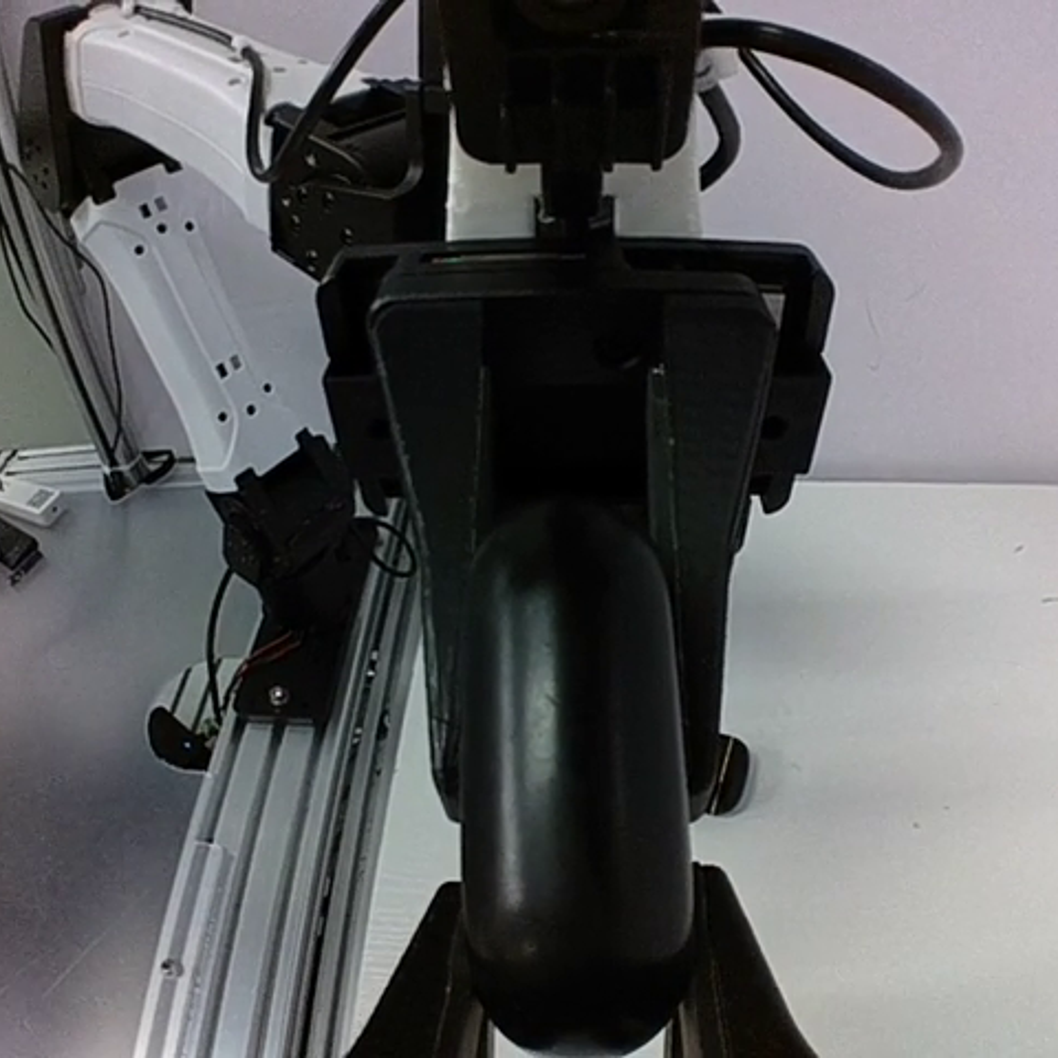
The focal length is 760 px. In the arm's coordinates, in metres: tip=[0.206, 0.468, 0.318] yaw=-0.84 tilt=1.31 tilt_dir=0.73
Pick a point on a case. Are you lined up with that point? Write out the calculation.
Case: pixel (560, 730)
Where the gripper would land if it went straight down: (559, 916)
Offset right in the picture ≈ 0.000 m
Offset up in the picture ≈ 0.008 m
Picture right, in the arm's axes = (cos(yaw), sin(yaw)) = (cos(-0.84), sin(-0.84)) = (0.667, -0.745)
Picture up, in the arm's axes = (-sin(yaw), cos(yaw)) = (0.745, 0.667)
Move = offset right × picture right + offset up × picture up = 0.000 × (0.667, -0.745) + 0.008 × (0.745, 0.667) = (0.006, 0.005) m
Goal = tip + move = (0.206, 0.468) + (0.006, 0.005) = (0.212, 0.473) m
Length of the move = √(0.006² + 0.005²) = 0.008 m
Lined up (within 0.02 m)? 0.008 < 0.02, so yes
